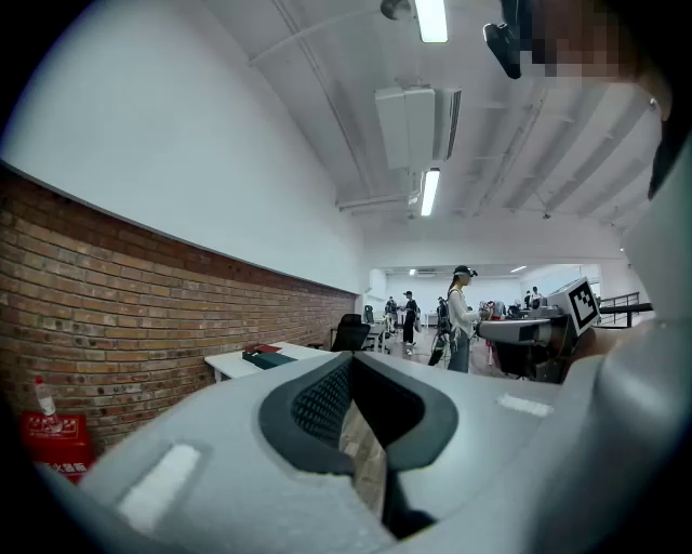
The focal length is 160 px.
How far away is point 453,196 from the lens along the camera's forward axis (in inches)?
114.57

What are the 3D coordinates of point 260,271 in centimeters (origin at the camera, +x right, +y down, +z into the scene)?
(-76.1, -3.6, 132.3)

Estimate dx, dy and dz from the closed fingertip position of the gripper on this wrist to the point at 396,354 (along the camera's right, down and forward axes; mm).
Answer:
(1175, 1870, 3538)

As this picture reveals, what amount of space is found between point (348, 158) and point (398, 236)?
90.52 inches

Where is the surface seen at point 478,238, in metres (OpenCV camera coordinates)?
(3.146, -0.882, 3.263)

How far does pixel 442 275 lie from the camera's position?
4.899m

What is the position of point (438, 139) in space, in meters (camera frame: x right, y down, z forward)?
(1.000, -1.500, 1.347)

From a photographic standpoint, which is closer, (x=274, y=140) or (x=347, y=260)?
(x=274, y=140)

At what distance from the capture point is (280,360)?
2.836 ft

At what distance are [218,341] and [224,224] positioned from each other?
79.1 cm

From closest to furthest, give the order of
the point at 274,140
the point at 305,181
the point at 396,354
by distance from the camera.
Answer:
the point at 274,140
the point at 305,181
the point at 396,354

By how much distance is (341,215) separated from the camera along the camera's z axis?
9.113 ft

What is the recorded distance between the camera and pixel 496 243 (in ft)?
10.179

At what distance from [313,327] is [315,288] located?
0.536 m

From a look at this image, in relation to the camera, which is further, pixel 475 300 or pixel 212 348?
pixel 475 300

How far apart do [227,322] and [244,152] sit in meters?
1.265

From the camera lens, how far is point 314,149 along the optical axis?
185.5 centimetres

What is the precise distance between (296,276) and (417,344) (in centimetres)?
435.4

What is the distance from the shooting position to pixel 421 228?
12.068 feet

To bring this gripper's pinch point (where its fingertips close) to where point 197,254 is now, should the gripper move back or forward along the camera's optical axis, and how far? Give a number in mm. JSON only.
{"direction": "forward", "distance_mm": 699}

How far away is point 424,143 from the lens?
1.312m

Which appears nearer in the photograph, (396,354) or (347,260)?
(347,260)

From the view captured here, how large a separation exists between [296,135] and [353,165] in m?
0.951

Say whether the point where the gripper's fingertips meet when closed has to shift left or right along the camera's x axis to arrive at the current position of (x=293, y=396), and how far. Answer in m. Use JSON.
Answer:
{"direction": "left", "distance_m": 0.029}

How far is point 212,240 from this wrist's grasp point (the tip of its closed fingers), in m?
1.085

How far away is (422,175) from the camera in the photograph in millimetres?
1811

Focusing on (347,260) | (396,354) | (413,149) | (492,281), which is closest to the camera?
(413,149)
